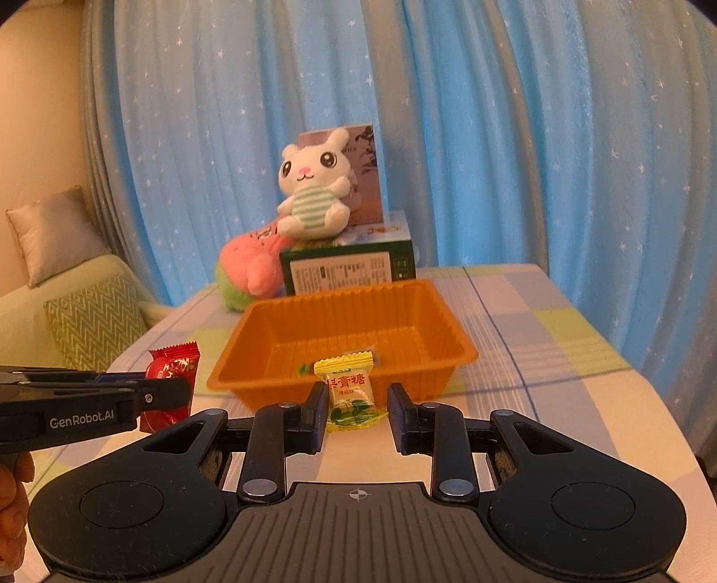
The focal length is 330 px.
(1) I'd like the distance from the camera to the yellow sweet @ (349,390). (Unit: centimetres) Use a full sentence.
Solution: The camera sees the yellow sweet @ (349,390) at a depth of 15.0 cm.
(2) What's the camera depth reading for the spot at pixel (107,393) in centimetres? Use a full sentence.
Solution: Looking through the camera, the spot at pixel (107,393) is about 11.5 cm away.
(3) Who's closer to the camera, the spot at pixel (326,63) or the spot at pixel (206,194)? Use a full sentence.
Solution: Checking the spot at pixel (326,63) against the spot at pixel (206,194), the one with less depth is the spot at pixel (326,63).
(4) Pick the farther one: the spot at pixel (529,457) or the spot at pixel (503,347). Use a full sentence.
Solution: Measured from the camera, the farther of the spot at pixel (529,457) and the spot at pixel (503,347) is the spot at pixel (503,347).
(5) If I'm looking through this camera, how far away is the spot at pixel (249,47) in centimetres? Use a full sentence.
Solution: The distance between the camera and the spot at pixel (249,47) comes out to 69.3 cm.
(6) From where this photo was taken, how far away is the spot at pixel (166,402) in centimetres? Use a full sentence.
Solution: Relative to the camera, the spot at pixel (166,402) sits at a depth of 17.4 cm.
